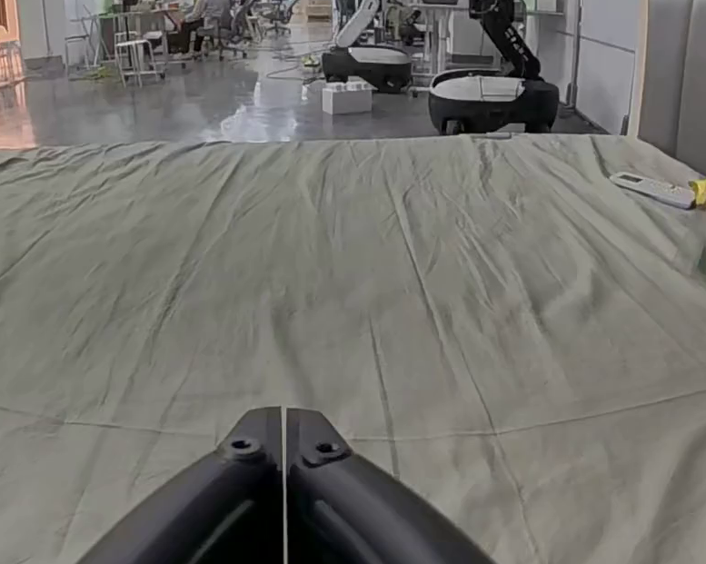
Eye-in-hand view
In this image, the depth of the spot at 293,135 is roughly 298.4 centimetres.
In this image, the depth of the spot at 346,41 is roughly 385.5 centimetres.
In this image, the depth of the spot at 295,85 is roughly 438.7 centimetres.
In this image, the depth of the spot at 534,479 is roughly 32.7 centimetres.
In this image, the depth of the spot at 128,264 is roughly 55.6 centimetres.
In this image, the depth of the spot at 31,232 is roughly 61.3 centimetres.
